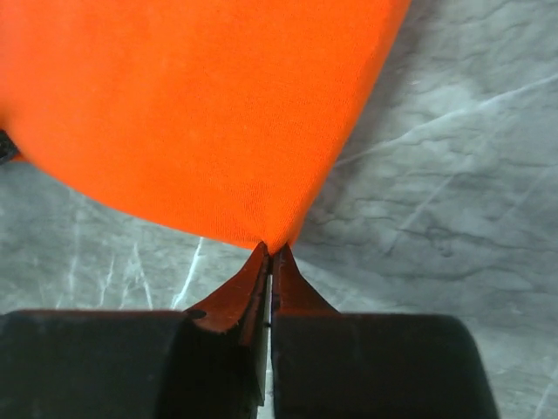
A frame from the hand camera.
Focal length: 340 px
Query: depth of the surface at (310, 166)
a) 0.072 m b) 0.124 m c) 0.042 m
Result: b
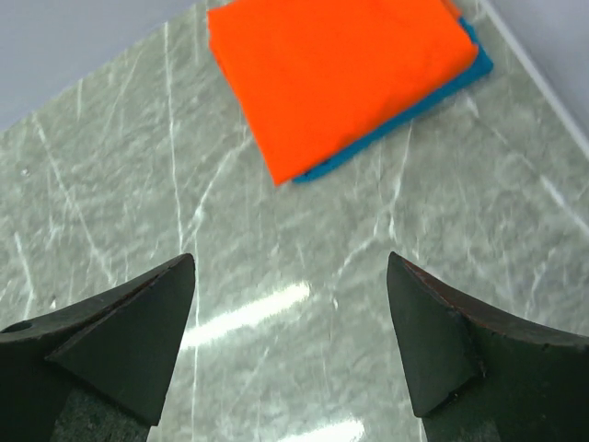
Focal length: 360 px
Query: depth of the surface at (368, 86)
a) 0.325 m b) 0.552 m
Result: a
